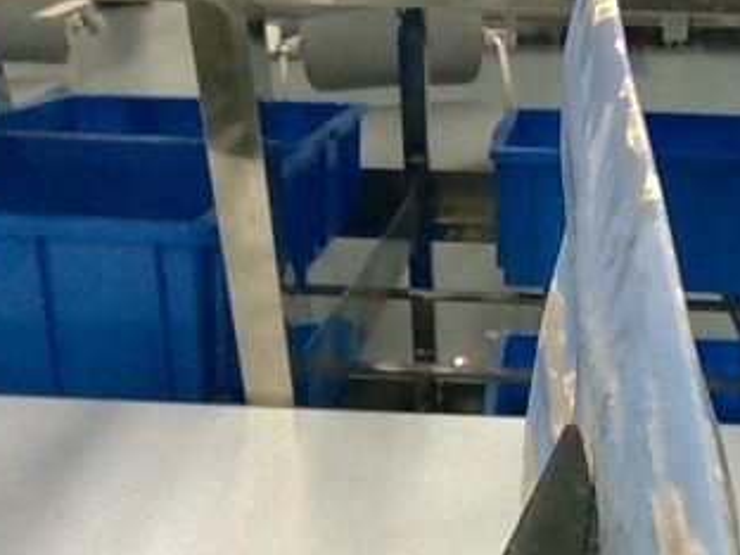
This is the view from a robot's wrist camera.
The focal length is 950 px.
Report the depth value at the spot at x=169, y=247.
A: 1154 millimetres
B: 1718 millimetres
C: 2557 millimetres
D: 776 millimetres
D
What's the depth of the spot at x=316, y=387 in this frame?
A: 847 millimetres
B: 1749 millimetres
C: 3613 millimetres
D: 410 millimetres
A
How far from the camera would you say the spot at x=186, y=534 is?
A: 348 millimetres
B: 635 millimetres
B
Range to the spot at x=577, y=549?
A: 23 millimetres
B: 42 millimetres
C: 12 millimetres
D: 77 millimetres
D
